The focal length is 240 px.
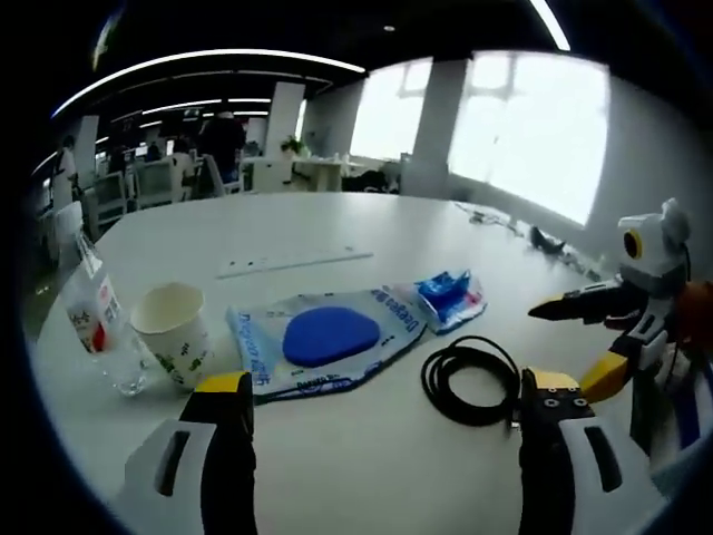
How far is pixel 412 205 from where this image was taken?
972 mm

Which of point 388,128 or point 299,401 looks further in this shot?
point 388,128

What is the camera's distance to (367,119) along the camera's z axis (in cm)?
358.4

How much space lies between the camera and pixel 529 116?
1.623 meters

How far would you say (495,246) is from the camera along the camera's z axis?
700 millimetres

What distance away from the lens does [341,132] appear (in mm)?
4234

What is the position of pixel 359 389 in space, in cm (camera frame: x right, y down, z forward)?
(-1.9, 10.8, 20.1)

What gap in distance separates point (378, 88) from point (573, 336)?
14.652 feet

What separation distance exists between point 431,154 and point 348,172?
1.116m

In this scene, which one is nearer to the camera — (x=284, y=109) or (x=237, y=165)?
(x=237, y=165)

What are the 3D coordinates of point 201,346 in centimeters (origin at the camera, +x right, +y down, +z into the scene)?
(-14.3, 5.8, 14.3)

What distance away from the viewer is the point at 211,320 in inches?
9.00

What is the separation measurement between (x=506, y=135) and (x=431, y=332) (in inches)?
100.10

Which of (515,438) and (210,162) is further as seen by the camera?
(210,162)

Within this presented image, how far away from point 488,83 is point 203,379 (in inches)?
123.55

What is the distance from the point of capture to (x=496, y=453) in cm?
14.9

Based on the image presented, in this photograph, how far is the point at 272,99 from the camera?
391.9cm
